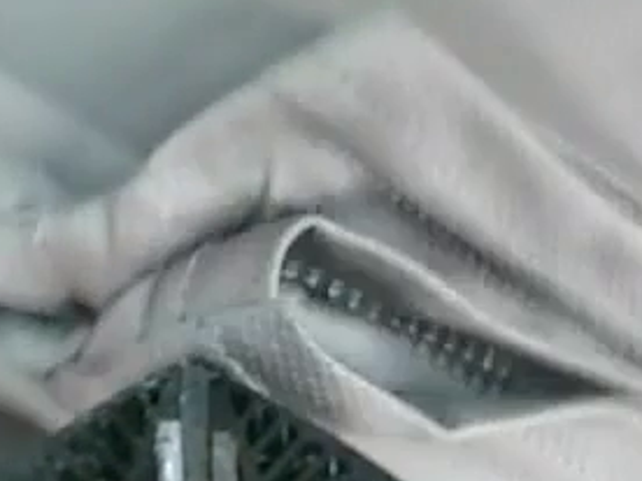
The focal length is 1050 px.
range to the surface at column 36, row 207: 0.140 m
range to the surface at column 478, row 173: 0.140 m
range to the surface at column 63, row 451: 0.109 m
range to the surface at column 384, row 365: 0.145 m
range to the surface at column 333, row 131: 0.138 m
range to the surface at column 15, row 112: 0.138 m
